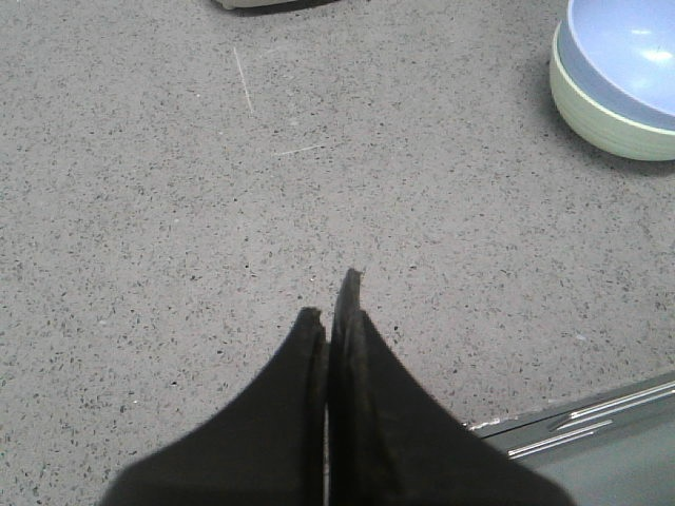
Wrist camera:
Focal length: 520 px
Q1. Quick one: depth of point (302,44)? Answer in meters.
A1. 0.430 m.

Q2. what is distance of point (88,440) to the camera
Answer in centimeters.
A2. 27.3 cm.

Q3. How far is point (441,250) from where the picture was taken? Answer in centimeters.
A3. 32.6 cm.

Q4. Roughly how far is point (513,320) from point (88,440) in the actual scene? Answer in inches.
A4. 9.5 in.

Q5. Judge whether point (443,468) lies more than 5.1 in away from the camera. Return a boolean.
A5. False

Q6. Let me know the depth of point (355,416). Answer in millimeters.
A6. 80 mm.

